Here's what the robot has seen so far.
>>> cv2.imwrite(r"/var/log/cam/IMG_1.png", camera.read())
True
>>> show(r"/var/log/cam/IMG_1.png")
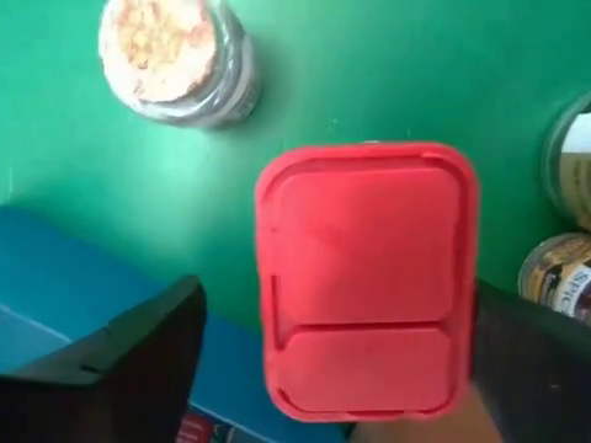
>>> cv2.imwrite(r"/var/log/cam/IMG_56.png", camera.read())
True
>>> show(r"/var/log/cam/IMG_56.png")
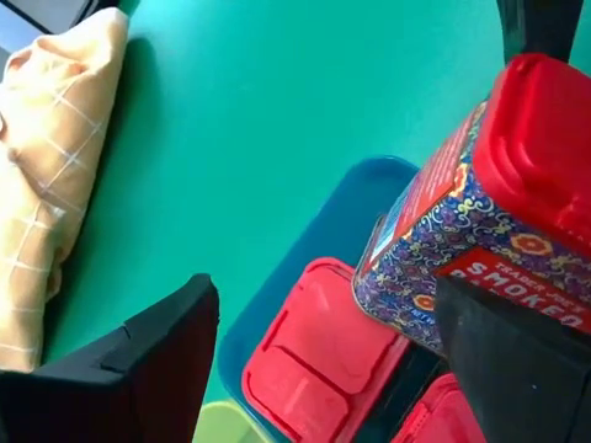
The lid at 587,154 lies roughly 6.7 cm from the fingertips.
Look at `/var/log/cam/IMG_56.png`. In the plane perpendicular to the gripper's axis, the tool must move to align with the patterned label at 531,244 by 3.9 cm to the right and 2.4 cm up.
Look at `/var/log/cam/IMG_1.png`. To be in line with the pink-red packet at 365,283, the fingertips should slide 0.6 cm to the right.
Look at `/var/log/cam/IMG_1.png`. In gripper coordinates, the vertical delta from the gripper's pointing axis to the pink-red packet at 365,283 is 1.4 cm up.
